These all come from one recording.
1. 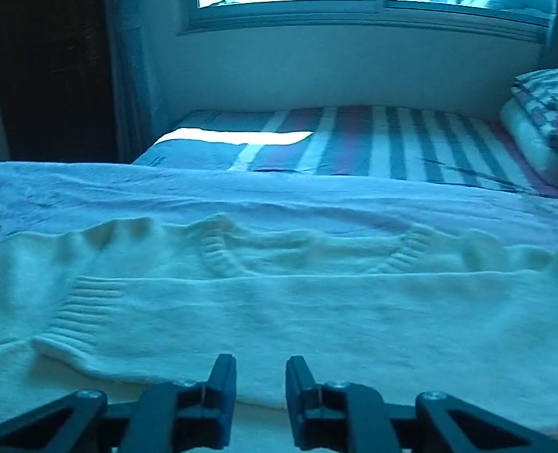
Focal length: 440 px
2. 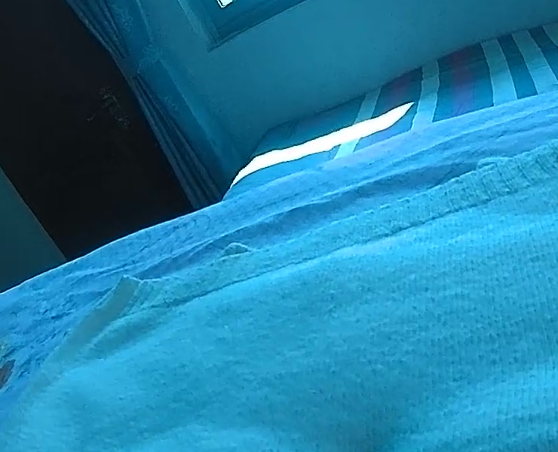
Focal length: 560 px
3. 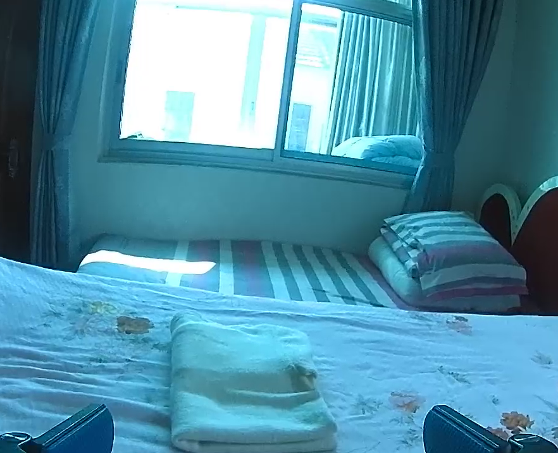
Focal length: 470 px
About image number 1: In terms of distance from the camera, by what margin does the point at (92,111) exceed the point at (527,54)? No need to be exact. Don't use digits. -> Forty-eight centimetres.
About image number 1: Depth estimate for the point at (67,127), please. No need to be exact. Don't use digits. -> Two hundred fourteen centimetres.
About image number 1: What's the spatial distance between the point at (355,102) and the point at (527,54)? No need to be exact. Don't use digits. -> Eighty-two centimetres.
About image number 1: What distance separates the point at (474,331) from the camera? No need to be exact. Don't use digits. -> Twenty-four centimetres.
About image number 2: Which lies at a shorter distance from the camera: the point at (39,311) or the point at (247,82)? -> The point at (39,311).
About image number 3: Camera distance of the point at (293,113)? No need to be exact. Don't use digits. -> Two hundred forty-four centimetres.
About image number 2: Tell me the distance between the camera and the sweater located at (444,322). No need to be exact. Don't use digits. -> Eighteen centimetres.
